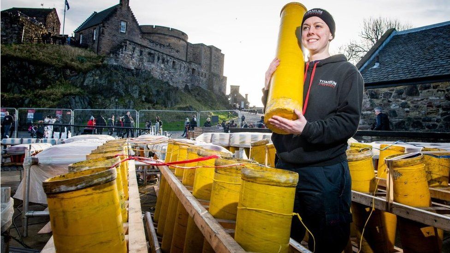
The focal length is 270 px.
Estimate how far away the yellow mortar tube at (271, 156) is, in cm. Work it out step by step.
Edge pixels: (270, 143), (271, 166)
Real size ≈ 36.9 cm
Apparent size = √((271 − 270)² + (166 − 143)²) = 23 px
Distance from the camera = focal length × real size / apparent size = 270 × 36.9 / 23 = 433.2 cm
